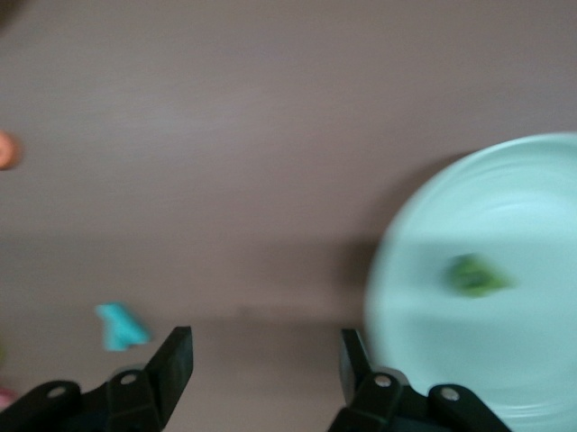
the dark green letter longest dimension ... 33 millimeters
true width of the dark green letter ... 23 millimeters
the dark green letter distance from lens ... 220 millimeters
